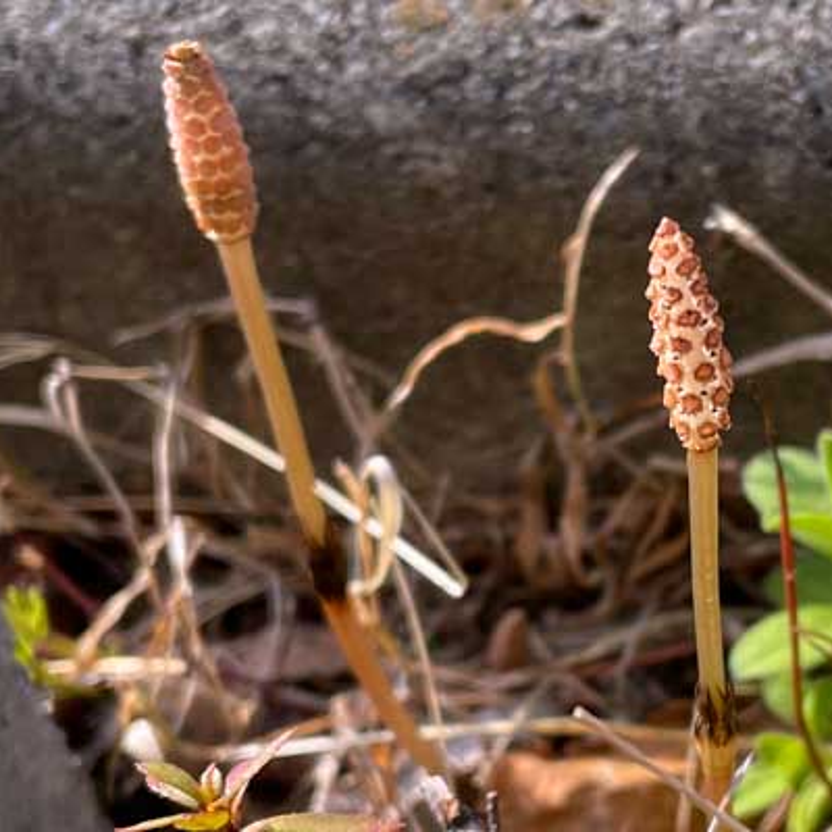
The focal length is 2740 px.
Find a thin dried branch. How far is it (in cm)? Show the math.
Position in the image: (577, 277)
Edge pixels: (587, 433), (616, 157)
Size in pixels = sqrt((616 - 587)**2 + (433 - 157)**2) = 278 px
Actual size ~ 4.9 cm
Depth = focal length * actual size / size in pixels = 2740 * 4.9 / 278 = 48.3 cm
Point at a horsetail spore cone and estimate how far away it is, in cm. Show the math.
Position in the image: (231, 236)
Edge pixels: (175, 48), (431, 772)
Size in pixels = sqrt((431 - 175)**2 + (772 - 48)**2) = 768 px
Actual size ~ 11.4 cm
Depth = focal length * actual size / size in pixels = 2740 * 11.4 / 768 = 40.7 cm
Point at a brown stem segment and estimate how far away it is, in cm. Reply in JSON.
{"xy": [793, 629], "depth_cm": 43.0}
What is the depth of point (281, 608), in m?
0.552
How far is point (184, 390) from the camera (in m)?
0.535
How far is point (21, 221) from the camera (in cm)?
51.3
